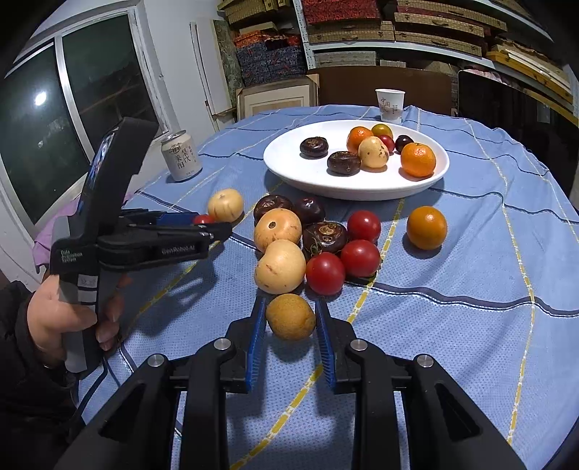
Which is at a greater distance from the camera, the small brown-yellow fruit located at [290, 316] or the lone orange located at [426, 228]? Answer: lone orange
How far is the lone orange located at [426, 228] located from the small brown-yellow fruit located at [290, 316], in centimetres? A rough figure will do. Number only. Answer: 13
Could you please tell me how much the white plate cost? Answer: I'm sorry, but the photo doesn't show what the plate cost.
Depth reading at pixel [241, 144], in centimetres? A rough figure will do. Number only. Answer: 46
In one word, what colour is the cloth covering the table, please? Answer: Blue
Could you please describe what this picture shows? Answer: A hand holds a black device beside a table with a blue cloth, where round fruit-like items sit in a group and on a white plate, with black legs like a tripod's in the foreground.
